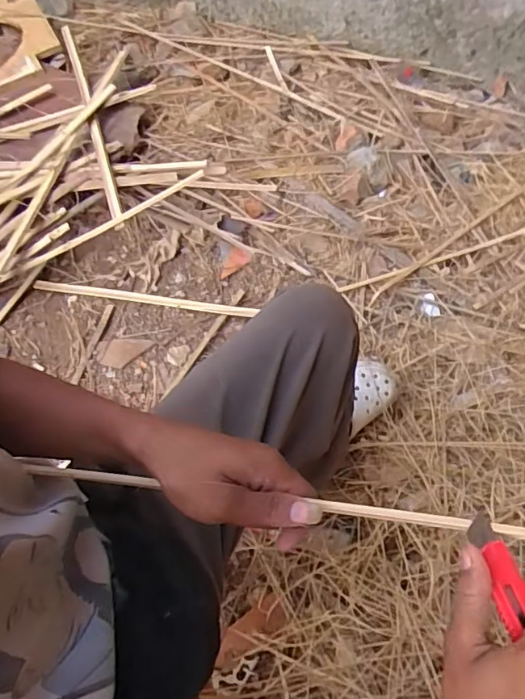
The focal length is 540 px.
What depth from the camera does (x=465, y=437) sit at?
0.94m

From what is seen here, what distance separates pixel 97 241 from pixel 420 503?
89.3cm

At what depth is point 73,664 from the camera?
1.257 feet

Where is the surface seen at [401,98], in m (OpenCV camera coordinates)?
(0.353, -0.637, 1.356)

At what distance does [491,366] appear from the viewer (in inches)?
38.93

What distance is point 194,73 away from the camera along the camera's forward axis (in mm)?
1440

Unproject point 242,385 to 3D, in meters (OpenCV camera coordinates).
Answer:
(-0.020, 0.036, 0.544)

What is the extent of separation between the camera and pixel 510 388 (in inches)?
37.25

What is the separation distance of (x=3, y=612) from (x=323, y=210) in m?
1.03

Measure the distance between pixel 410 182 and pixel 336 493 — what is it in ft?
2.41

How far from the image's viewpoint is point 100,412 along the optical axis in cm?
40.4

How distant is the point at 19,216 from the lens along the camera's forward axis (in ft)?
3.93

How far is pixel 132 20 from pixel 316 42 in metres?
0.54

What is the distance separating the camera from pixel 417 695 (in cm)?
72.0

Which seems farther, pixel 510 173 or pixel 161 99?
pixel 161 99

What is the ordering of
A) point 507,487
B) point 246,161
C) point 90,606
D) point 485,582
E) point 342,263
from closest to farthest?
point 485,582, point 90,606, point 507,487, point 342,263, point 246,161

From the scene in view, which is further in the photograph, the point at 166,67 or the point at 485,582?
the point at 166,67

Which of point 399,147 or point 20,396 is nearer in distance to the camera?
point 20,396

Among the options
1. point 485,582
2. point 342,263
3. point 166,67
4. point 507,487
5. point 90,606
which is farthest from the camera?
point 166,67

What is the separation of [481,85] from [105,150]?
961 mm

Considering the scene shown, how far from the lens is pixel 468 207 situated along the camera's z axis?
3.840ft

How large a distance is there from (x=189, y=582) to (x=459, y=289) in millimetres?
821

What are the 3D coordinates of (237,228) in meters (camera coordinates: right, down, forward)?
(-0.056, -0.265, 1.170)
